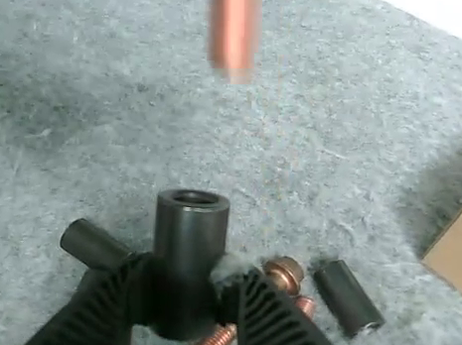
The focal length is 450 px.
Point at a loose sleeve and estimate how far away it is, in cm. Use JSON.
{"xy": [349, 296], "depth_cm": 20.8}
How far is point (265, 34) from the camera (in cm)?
39.2
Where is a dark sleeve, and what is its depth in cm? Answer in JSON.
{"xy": [192, 230], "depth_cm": 10.8}
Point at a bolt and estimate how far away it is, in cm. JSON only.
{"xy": [234, 7], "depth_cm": 8.8}
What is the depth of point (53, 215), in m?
0.237
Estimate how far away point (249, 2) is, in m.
0.089
